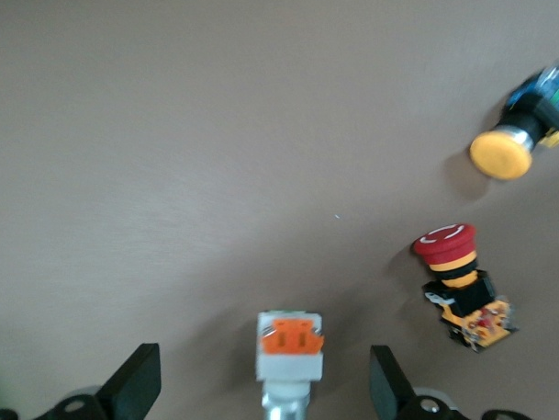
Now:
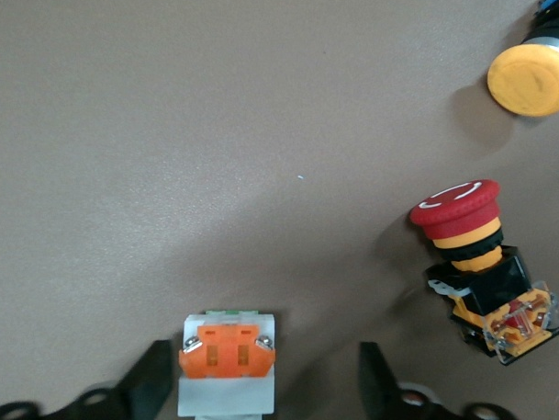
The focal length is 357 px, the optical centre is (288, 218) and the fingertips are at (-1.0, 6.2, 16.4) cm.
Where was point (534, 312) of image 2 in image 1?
[497, 317]
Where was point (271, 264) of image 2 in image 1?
[311, 276]
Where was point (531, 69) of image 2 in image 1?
[498, 151]
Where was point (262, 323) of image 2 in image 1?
[314, 318]
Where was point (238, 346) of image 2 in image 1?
[299, 333]
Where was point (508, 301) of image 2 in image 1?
[480, 308]
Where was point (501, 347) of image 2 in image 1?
[475, 340]
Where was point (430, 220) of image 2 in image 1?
[428, 251]
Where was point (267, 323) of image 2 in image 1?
[316, 319]
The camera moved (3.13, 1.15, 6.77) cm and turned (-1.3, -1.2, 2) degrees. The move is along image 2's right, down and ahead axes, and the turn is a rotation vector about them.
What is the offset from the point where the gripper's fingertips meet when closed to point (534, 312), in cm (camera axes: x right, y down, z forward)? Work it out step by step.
Match in image 1: (497, 317)
Lens distortion: small
With the camera's turn undone = (497, 317) rotated by (1.3, 1.2, -2) degrees = (509, 302)
Parallax in x = 509 − 534 = -25 px
Pixels from centre = 509 − 288 = 221 px
Depth = (focal length × move right − pixels from centre × move ahead) ÷ parallax = (357 × 3.13 − 221 × 6.77) ÷ (-25) = (1117.41 − 1496.17) ÷ (-25) = -378.76 ÷ (-25) = 15.2 cm
Right of the camera ≈ 10.6 cm
Down from the camera ≈ 4.1 cm
Offset = (right, down, depth) − fingertips = (10.6, 4.1, 15.2) − (-1.0, 6.2, 16.4) = (11.6, -2.1, -1.2) cm
Between the fingers? no
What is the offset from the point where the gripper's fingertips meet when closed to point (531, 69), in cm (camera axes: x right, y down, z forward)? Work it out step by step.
Match in image 1: (498, 151)
Lens distortion: small
With the camera's turn undone = (498, 151) rotated by (1.3, 1.2, -2) degrees = (507, 134)
Parallax in y = 134 − 69 = 65 px
Pixels from centre = 134 − 218 = -84 px
Depth = (focal length × move down − pixels from centre × move ahead) ÷ parallax = (357 × 1.15 − (-84) × 6.77) ÷ 65 = (410.55 − (-568.68)) ÷ 65 = 979.23 ÷ 65 = 15.1 cm
Right of the camera ≈ 10.4 cm
Down from the camera ≈ -6.4 cm
Offset = (right, down, depth) − fingertips = (10.4, -6.4, 15.1) − (-1.0, 6.2, 16.4) = (11.4, -12.6, -1.3) cm
Between the fingers? no
